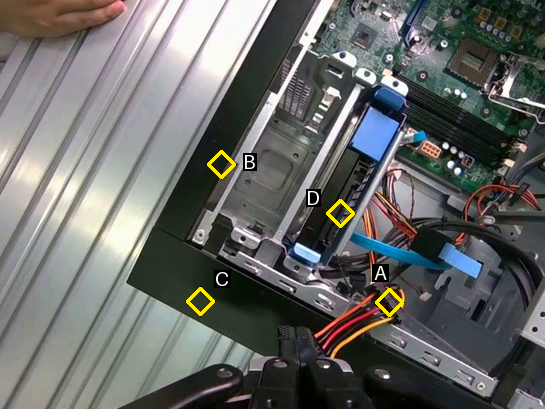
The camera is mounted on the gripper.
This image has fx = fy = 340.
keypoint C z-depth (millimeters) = 183
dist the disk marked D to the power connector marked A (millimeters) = 58
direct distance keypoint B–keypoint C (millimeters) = 76
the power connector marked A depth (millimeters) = 179
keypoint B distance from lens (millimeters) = 183
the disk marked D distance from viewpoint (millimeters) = 206
